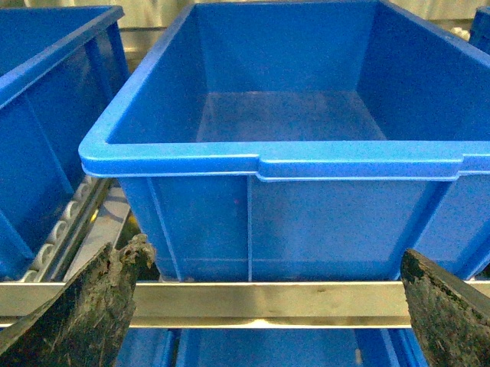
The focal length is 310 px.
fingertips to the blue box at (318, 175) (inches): 3.5
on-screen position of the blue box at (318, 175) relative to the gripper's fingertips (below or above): above
